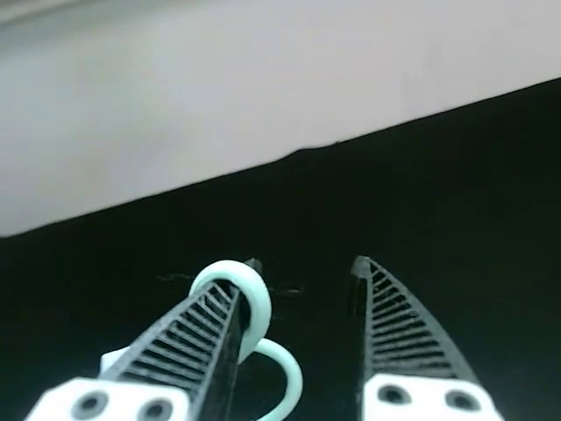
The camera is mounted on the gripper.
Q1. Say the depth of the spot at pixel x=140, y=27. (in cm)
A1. 30.5 cm.

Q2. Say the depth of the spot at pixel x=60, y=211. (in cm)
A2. 45.8 cm.

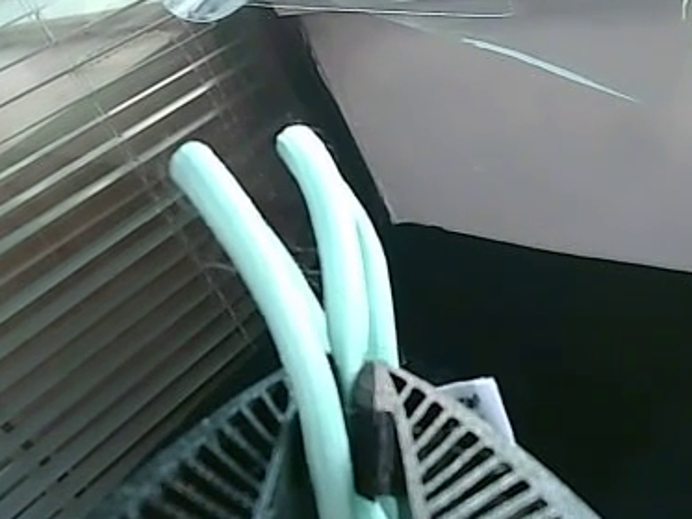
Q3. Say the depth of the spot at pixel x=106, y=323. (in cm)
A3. 67.3 cm.

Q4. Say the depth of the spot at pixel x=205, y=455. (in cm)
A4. 10.9 cm.

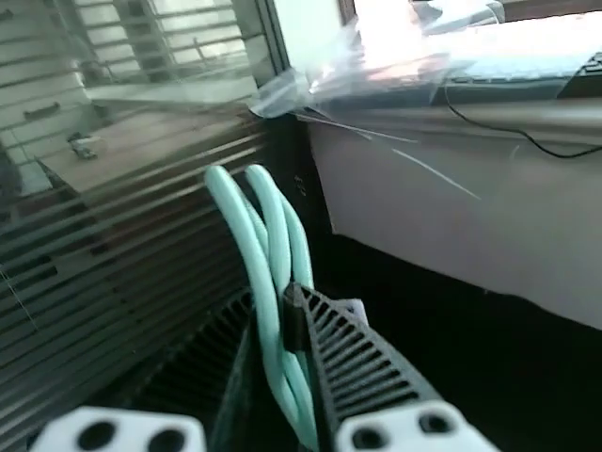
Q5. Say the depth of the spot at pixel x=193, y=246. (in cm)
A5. 67.1 cm.

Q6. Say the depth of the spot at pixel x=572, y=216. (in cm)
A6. 42.8 cm.

